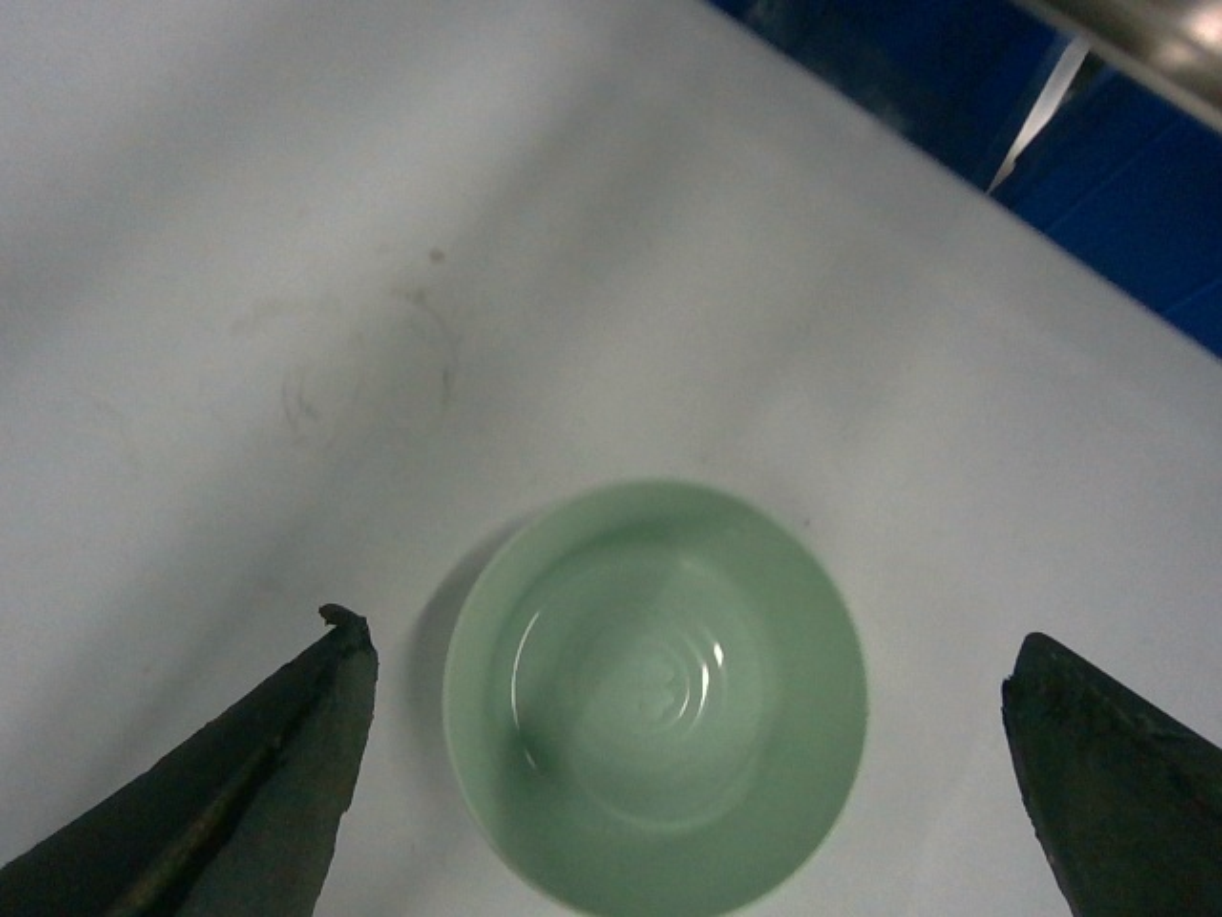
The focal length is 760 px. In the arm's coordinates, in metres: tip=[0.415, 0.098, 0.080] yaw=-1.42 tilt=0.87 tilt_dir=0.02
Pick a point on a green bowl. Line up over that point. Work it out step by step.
Green bowl: at (653, 694)
Spot straight below the gripper: (587, 701)
Error right in the image: about 0.022 m
Error up in the image: about 0.003 m
Image right, in the arm's axes = (cos(yaw), sin(yaw)) = (cos(-1.42), sin(-1.42)) = (0.150, -0.989)
Image up, in the arm's axes = (-sin(yaw), cos(yaw)) = (0.989, 0.150)
Move = error right * image right + error up * image up = 0.022 * (0.150, -0.989) + 0.003 * (0.989, 0.150) = (0.006, -0.021) m
Target = tip + move = (0.415, 0.098) + (0.006, -0.021) = (0.421, 0.077) m
Distance to move = sqrt(0.006^2 + (-0.021)^2) = 0.022 m
Lined up before moving (within 0.02 m)? 0.022 >= 0.02, so no
